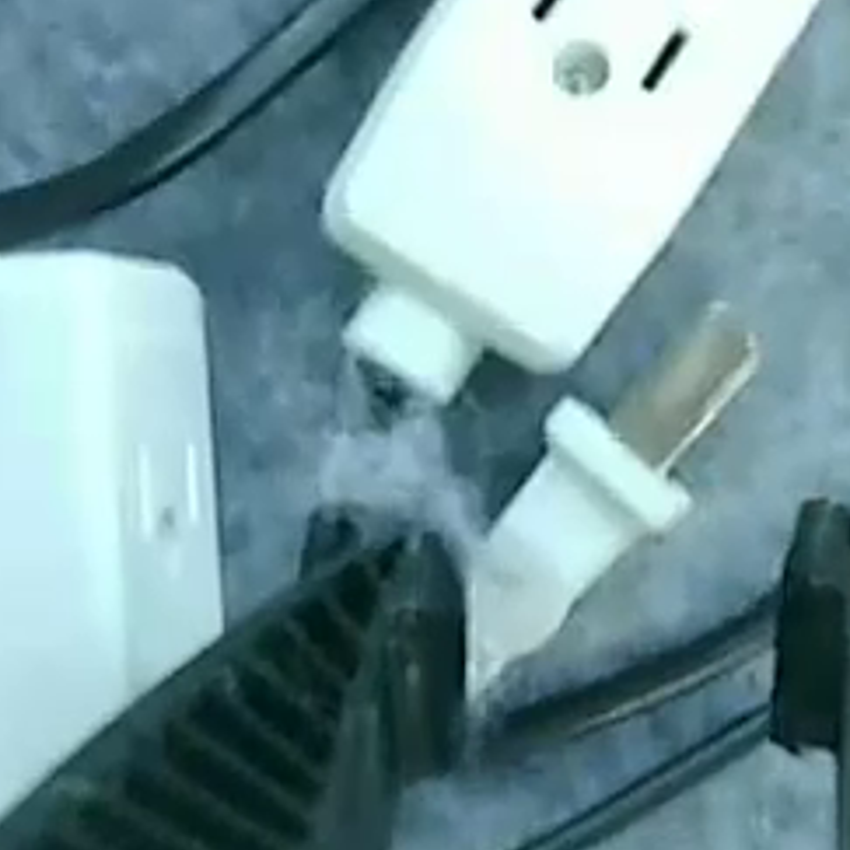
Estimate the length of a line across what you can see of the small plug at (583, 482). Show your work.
Actual size ≈ 1.2 cm
Edge pixels: (545, 441), (637, 542)
Size in the image = √((637 - 545)² + (542 - 441)²) = 137 px
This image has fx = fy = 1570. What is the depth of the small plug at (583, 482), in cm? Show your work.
Distance from the camera = focal length · actual size / size in the image = 1570 · 1.2 / 137 = 13.8 cm
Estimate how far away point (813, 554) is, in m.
0.119
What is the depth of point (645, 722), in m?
0.153
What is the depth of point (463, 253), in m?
0.141
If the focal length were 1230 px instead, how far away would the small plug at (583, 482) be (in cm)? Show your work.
Distance from the camera = focal length · actual size / size in the image = 1230 · 1.2 / 137 = 10.8 cm
